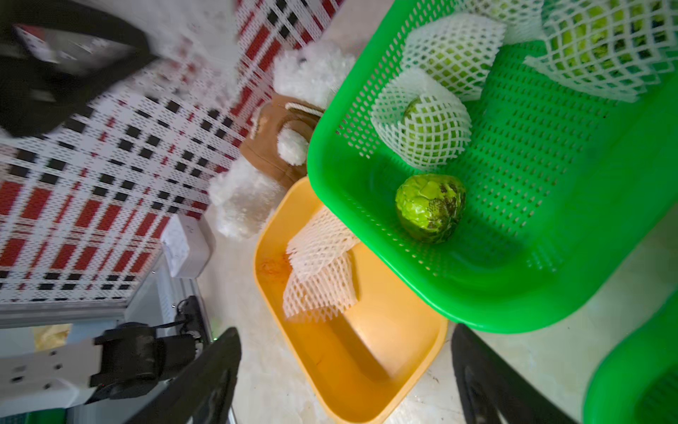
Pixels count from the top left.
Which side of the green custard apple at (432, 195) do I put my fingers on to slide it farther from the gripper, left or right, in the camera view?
Left
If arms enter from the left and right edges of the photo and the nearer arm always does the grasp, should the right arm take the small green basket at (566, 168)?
Yes
